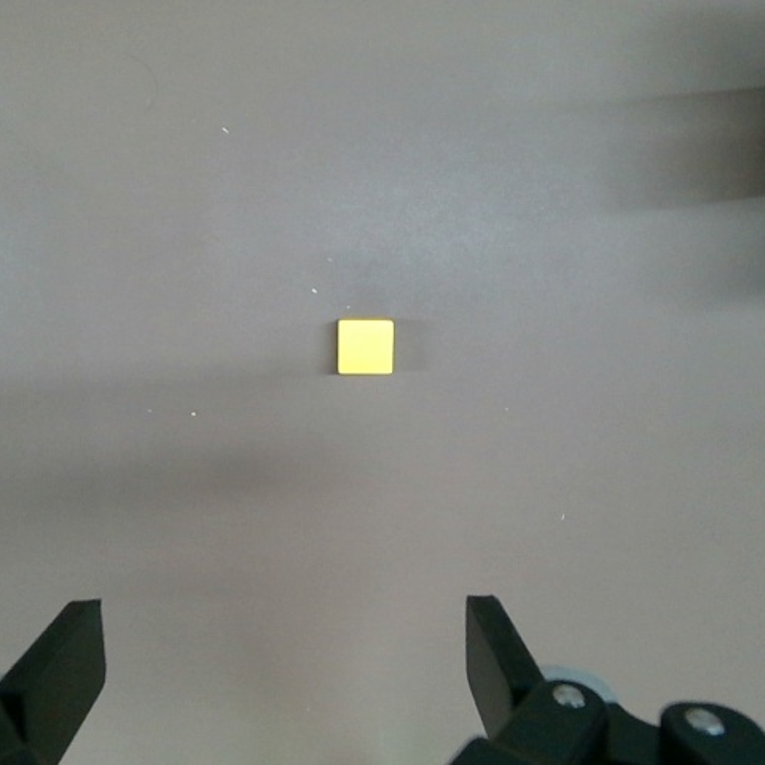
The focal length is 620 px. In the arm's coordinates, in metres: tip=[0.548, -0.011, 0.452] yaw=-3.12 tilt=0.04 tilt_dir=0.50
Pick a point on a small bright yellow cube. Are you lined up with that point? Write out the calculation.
Small bright yellow cube: at (362, 338)
Where the gripper would land: (328, 382)
Error right in the image ≈ 0.034 m
Error up in the image ≈ 0.046 m
Image right, in the arm's axes = (cos(yaw), sin(yaw)) = (cos(-3.12), sin(-3.12)) = (-1.000, -0.022)
Image up, in the arm's axes = (-sin(yaw), cos(yaw)) = (0.022, -1.000)
Move = error right × image right + error up × image up = 0.034 × (-1.000, -0.022) + 0.046 × (0.022, -1.000) = (-0.033, -0.047) m
Goal = tip + move = (0.548, -0.011) + (-0.033, -0.047) = (0.515, -0.058) m
Distance to move = √((-0.033)² + (-0.047)²) = 0.057 m
Lined up (within 0.02 m)? 0.057 ≥ 0.02, so no
